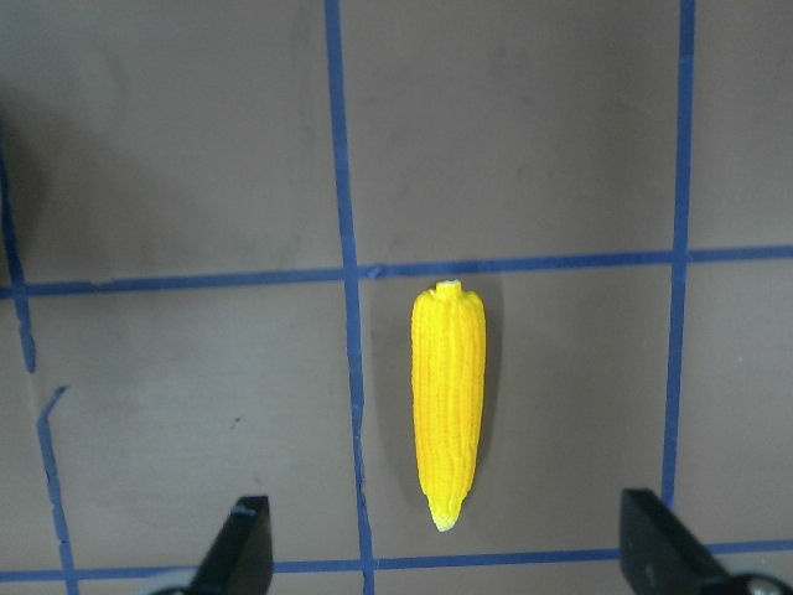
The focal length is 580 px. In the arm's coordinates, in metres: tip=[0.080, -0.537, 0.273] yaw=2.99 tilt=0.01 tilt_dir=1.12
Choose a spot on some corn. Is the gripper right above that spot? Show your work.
Corn: pixel (447, 325)
Where the gripper would land: (421, 345)
Gap right in the picture: about 0.018 m
Gap up in the picture: about 0.015 m
Picture right, in the arm's axes = (cos(yaw), sin(yaw)) = (cos(2.99), sin(2.99)) = (-0.989, 0.151)
Picture up, in the arm's axes = (-sin(yaw), cos(yaw)) = (-0.151, -0.989)
Move = gap right * picture right + gap up * picture up = 0.018 * (-0.989, 0.151) + 0.015 * (-0.151, -0.989) = (-0.020, -0.012) m
New position = tip + move = (0.080, -0.537) + (-0.020, -0.012) = (0.060, -0.549) m
Distance to move = sqrt((-0.020)^2 + (-0.012)^2) = 0.023 m
Lined up (within 0.02 m)? 0.023 >= 0.02, so no
